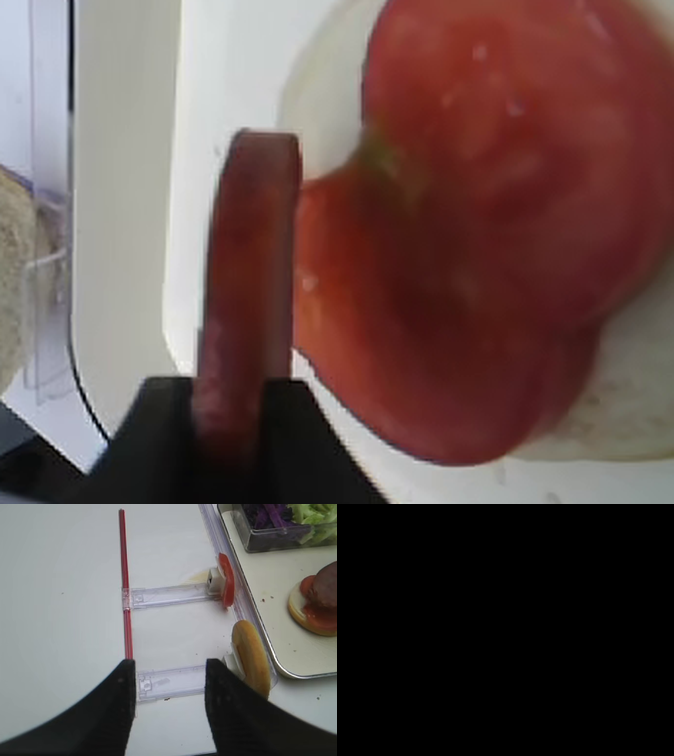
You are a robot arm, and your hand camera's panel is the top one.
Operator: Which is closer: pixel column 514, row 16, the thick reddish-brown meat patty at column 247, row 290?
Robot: Closer: the thick reddish-brown meat patty at column 247, row 290
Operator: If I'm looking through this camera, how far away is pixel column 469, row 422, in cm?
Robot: It's about 16.3 cm away.
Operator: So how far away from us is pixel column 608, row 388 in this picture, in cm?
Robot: 16.0 cm.
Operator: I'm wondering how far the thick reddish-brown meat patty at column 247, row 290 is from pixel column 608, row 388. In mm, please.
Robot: 79 mm or so.
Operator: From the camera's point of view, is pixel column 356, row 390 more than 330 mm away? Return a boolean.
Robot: false
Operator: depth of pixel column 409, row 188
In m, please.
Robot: Close to 0.158 m.
